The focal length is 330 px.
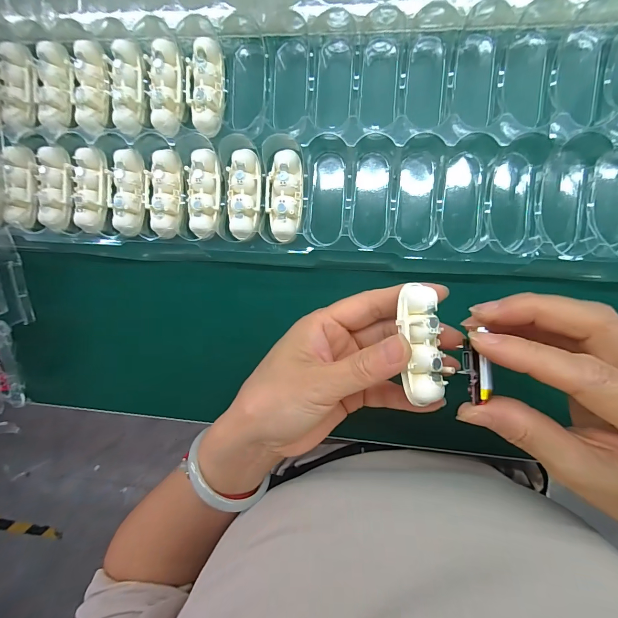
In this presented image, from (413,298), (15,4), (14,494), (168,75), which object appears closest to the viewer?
(413,298)

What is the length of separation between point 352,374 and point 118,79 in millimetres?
272

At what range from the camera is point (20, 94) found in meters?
0.258

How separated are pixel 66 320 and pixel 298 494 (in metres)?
0.244

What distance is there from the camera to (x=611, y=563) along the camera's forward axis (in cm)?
16.8

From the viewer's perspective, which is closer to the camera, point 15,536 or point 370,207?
point 370,207

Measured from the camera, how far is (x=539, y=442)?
150 millimetres

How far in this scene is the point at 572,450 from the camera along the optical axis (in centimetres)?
14.8

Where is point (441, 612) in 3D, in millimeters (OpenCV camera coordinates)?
(59, 134, 147)

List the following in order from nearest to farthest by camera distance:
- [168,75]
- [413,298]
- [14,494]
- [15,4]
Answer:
[413,298] < [168,75] < [15,4] < [14,494]

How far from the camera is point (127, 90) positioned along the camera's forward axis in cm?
24.6

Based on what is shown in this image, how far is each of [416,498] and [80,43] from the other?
1.294 ft

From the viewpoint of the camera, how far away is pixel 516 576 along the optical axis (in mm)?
157

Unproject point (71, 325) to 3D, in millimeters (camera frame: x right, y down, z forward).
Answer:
(-210, 15, 295)

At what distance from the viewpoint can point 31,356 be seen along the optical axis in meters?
0.274

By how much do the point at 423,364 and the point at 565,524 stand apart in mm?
122

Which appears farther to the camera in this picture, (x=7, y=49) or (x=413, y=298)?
(x=7, y=49)

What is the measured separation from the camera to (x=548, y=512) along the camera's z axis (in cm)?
18.9

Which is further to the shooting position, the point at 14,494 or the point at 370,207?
the point at 14,494

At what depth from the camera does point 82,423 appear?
1.228m

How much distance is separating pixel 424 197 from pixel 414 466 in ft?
0.641

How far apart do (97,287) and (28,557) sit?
1782 mm

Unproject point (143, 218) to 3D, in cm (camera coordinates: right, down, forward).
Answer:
(-12.9, -7.1, 26.0)
